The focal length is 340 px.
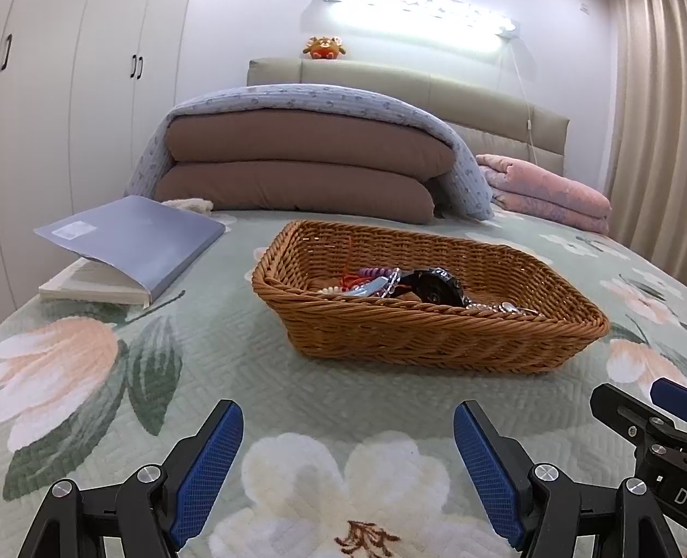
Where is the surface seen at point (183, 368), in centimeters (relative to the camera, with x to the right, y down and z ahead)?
(-11.8, 6.3, 22.0)

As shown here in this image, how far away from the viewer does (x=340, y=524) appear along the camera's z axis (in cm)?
12.8

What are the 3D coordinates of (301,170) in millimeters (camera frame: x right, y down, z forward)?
(-88, -227, 671)

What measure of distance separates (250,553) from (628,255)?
1456 mm

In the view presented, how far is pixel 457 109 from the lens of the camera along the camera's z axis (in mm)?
1605

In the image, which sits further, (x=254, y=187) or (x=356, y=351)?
(x=254, y=187)

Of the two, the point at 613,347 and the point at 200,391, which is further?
the point at 613,347

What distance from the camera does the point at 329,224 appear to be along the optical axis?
363 mm

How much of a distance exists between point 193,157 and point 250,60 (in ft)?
4.200

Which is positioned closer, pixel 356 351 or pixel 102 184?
pixel 356 351

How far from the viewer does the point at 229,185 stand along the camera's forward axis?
2.142ft

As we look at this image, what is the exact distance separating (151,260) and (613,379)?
505 mm

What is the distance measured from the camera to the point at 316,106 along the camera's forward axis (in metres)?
0.640

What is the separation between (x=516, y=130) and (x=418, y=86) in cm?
62.6

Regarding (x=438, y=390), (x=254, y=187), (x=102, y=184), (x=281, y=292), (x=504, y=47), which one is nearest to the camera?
(x=281, y=292)

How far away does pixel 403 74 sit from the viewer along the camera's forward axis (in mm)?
1549

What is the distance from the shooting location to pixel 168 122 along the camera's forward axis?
0.599 metres

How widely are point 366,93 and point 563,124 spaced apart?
1732 mm

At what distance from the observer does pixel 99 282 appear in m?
0.305

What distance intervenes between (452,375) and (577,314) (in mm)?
141

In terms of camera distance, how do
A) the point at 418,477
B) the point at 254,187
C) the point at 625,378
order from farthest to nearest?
1. the point at 254,187
2. the point at 625,378
3. the point at 418,477

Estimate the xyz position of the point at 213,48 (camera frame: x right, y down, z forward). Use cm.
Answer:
(-78.7, -143.0, 158.4)

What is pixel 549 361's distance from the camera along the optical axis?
0.234m
